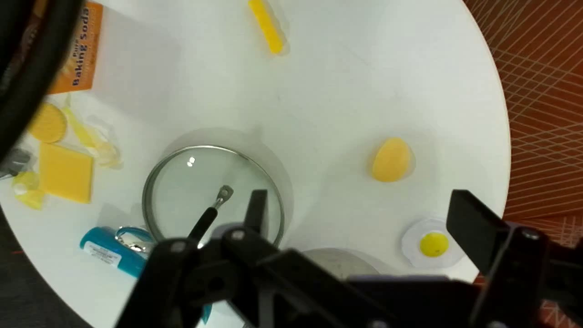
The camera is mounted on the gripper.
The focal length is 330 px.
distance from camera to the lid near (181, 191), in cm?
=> approximately 39.7 cm
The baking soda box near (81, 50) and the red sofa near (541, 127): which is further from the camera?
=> the red sofa
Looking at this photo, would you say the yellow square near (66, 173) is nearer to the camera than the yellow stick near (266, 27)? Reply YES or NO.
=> NO
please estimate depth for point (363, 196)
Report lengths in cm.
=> approximately 37.6 cm
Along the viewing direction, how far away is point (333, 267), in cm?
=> approximately 36.4 cm
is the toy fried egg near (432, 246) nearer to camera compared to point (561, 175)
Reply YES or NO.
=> YES
